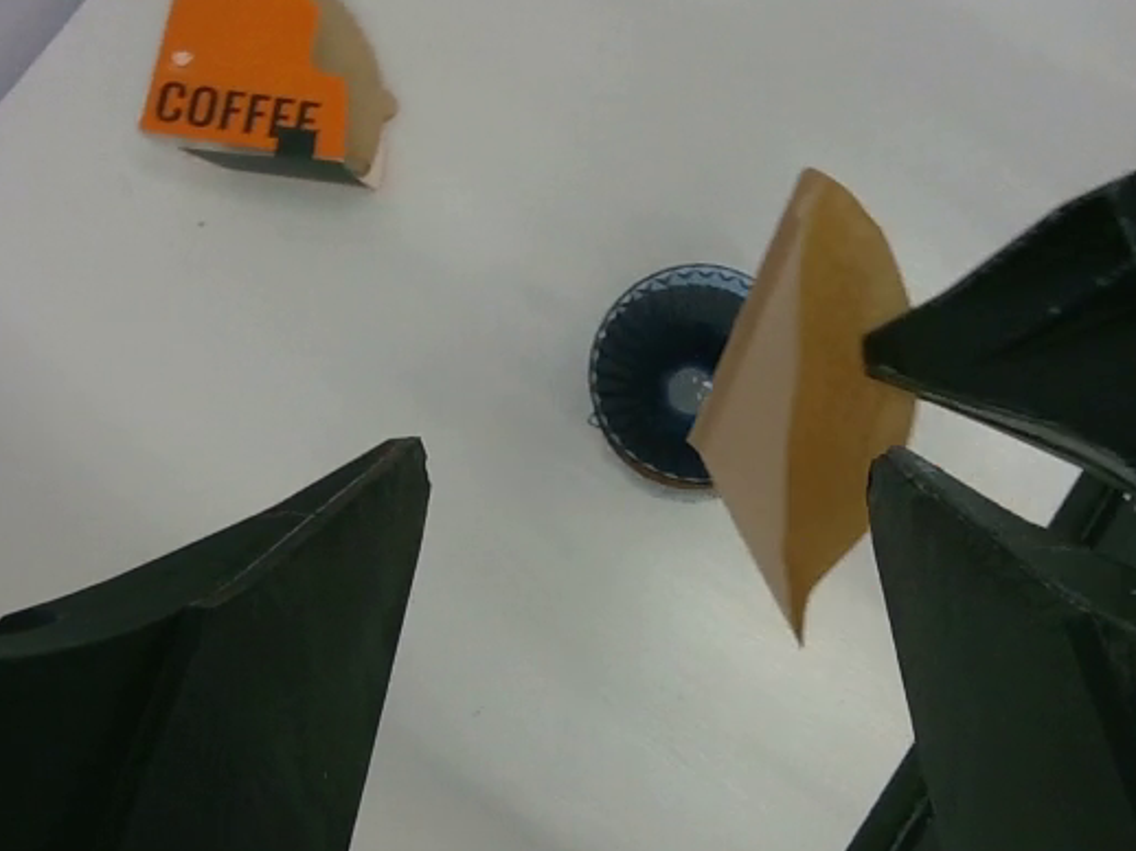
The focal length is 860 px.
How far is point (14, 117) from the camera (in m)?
0.55
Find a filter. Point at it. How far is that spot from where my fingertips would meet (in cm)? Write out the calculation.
Where the fingertips would meet: at (641, 469), depth ~ 14.9 cm
Filter: at (661, 336), depth ~ 42.8 cm
Forward = object depth - fingertip depth = 42.8 - 14.9 = 27.9 cm
Right of the fingertips ~ 1.1 cm
Down from the fingertips ~ -3.0 cm
Straight-line distance = sqrt(forward**2 + right**2 + down**2) = sqrt(27.9**2 + 1.1**2 + (-3.0)**2) = 28.1 cm
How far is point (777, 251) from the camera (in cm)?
24.7
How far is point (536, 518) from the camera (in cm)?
51.5
